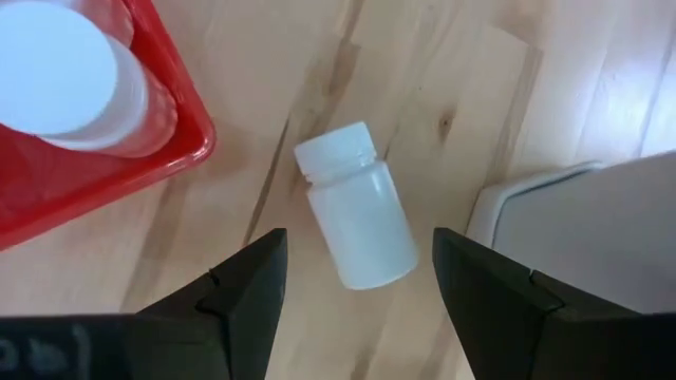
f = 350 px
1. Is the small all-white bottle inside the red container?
No, it's outside it.
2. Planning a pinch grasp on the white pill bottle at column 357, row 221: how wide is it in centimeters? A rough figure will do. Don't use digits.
four centimetres
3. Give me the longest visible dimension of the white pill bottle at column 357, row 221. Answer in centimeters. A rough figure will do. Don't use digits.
seven centimetres
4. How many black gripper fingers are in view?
There are two black gripper fingers.
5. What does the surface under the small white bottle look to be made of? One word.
Wood
